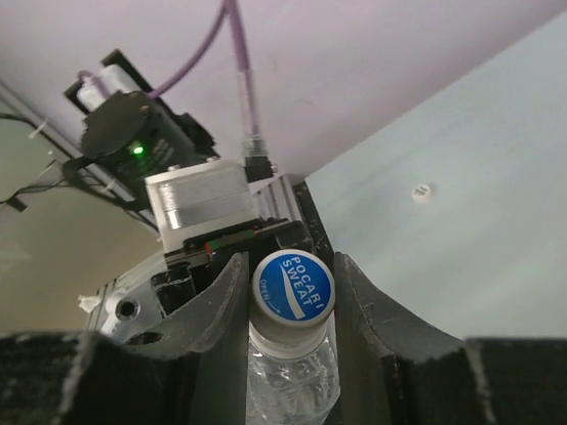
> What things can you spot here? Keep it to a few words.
Gripper fingers, capped bottle, robotic equipment, cables, pale tabletop, small round white object
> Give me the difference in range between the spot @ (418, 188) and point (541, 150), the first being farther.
3.4 inches
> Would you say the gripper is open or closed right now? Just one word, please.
Closed
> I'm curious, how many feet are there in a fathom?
There are 6 feet in a fathom.
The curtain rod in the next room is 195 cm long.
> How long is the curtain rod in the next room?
The curtain rod in the next room is 195 cm long.
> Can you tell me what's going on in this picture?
Dark gripper fingers are around the top of a bottle with a blue-topped cap, with robotic equipment and a pale surface behind it.
